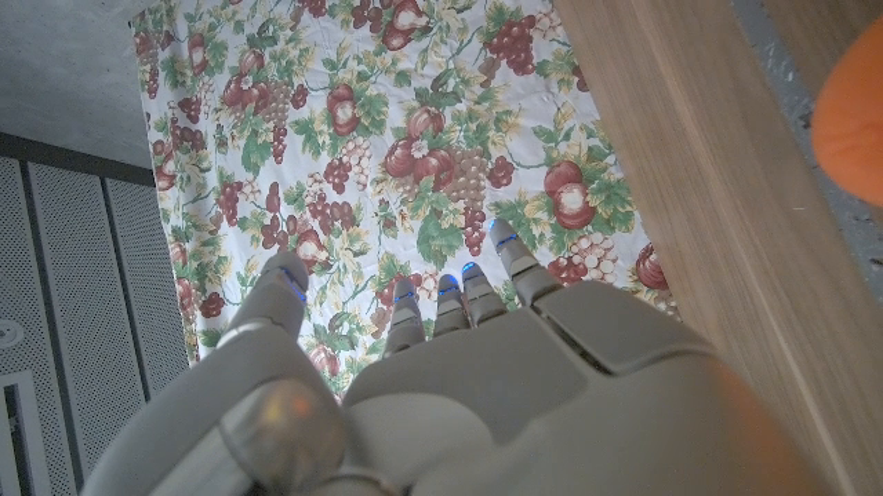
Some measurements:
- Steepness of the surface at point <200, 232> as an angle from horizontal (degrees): 67°
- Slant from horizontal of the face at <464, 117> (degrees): 90°
